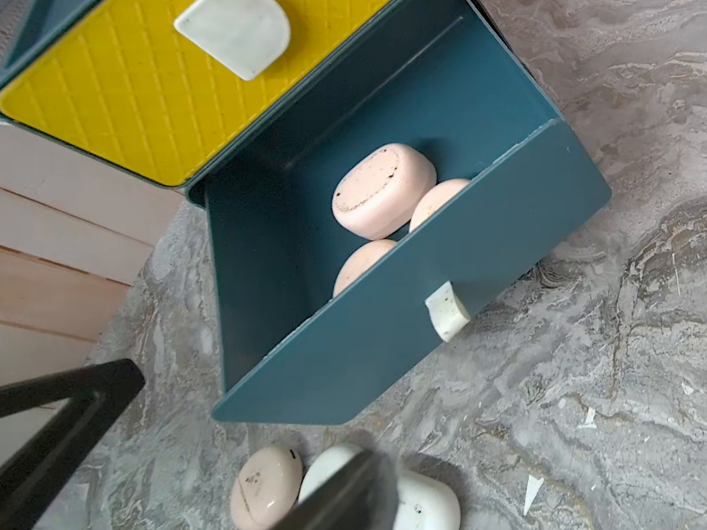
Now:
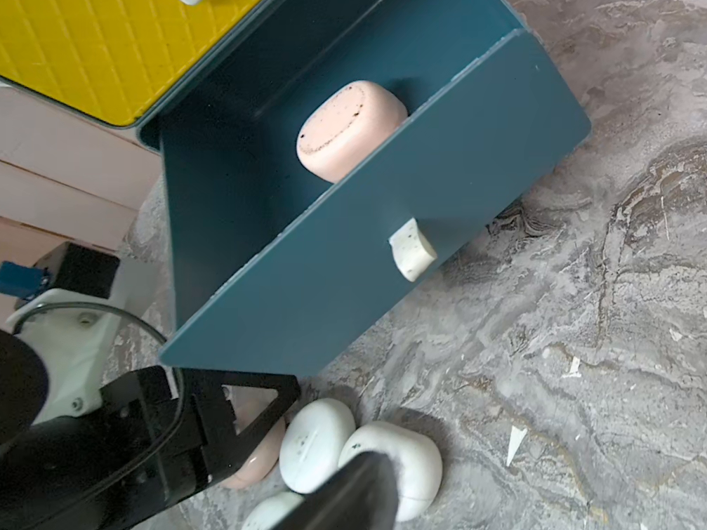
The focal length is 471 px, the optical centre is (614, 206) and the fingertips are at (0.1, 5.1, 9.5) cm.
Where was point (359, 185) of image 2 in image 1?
[405, 255]
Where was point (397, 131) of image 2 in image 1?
[439, 203]
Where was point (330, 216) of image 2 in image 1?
[377, 284]
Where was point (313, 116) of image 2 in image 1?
[349, 176]
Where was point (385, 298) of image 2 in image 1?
[416, 355]
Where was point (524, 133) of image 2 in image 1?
[554, 204]
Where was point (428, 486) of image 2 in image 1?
out of view
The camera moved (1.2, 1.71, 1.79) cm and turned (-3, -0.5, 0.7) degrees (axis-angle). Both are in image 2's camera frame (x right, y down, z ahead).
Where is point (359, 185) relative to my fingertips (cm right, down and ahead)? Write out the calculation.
In image 1: (405, 255)
Lens distortion: small
Without the rotation = (405, 255) rotated by (3, 0.5, -0.7) degrees = (411, 233)
Disparity in x = 411 − 359 = 52 px
Pixels from centre = 411 − 614 = -203 px
Depth = (focal length × move right − pixels from centre × move ahead) ÷ disparity = (471 × 1.2 − (-203) × 1.79) ÷ 52 = (565.2 − (-363.37)) ÷ 52 = 928.57 ÷ 52 = 17.9 cm
Right of the camera = (x − centre x) × depth ÷ focal length = (359 − 614) × 17.9 ÷ 471 = -9.7 cm
Down from the camera = (y − centre y) × depth ÷ focal length = (185 − 206) × 17.9 ÷ 471 = -0.8 cm
From the fingertips = (right, down, depth) − fingertips = (-9.7, -0.8, 17.9) − (0.1, 5.1, 9.5) = (-9.8, -5.9, 8.4) cm
Would the fingertips close on that exact spot? no
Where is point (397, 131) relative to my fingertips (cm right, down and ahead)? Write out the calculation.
In image 1: (439, 203)
Lens distortion: small, but non-square pixels can throw off triangulation
Estimated depth ≈ 17.1 cm
Right of the camera ≈ -7.9 cm
Down from the camera ≈ -2.5 cm
From the fingertips = (right, down, depth) − fingertips = (-7.9, -2.5, 17.1) − (0.1, 5.1, 9.5) = (-8.0, -7.6, 7.6) cm
Would the fingertips close on that exact spot? no
